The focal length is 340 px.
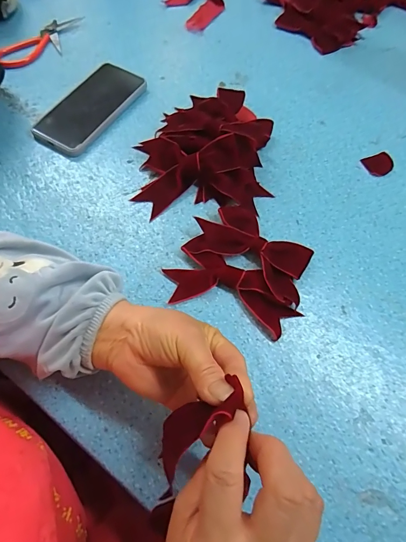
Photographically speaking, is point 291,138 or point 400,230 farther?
point 291,138

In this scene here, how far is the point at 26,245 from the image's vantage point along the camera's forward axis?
29.7 cm

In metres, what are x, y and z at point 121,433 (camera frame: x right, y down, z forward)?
(-0.072, 0.144, 0.306)

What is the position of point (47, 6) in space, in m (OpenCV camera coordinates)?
(-0.266, -0.452, 0.587)

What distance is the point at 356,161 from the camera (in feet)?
1.511

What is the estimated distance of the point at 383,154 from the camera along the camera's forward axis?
17.87 inches

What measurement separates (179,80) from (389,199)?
13.42 inches

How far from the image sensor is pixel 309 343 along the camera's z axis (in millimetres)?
348

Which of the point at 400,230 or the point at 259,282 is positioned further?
the point at 400,230

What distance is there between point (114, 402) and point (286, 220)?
27.4cm

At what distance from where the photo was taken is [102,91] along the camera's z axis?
48.1 cm

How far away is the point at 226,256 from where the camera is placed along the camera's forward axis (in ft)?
1.255

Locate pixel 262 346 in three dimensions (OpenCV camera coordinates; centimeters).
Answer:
(6.0, 7.6, 34.5)

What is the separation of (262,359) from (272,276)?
0.282 feet

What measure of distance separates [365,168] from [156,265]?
30.5 centimetres

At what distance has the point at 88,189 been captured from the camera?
41.9 cm

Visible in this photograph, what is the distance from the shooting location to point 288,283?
1.199ft

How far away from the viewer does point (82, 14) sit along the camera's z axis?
1.887 feet

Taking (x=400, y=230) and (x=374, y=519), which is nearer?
(x=374, y=519)

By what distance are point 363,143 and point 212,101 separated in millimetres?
214

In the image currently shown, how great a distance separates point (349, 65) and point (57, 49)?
0.456 meters

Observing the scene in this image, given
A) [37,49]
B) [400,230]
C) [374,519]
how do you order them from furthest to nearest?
[37,49] > [400,230] > [374,519]

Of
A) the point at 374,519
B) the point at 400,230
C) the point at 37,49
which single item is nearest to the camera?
the point at 374,519
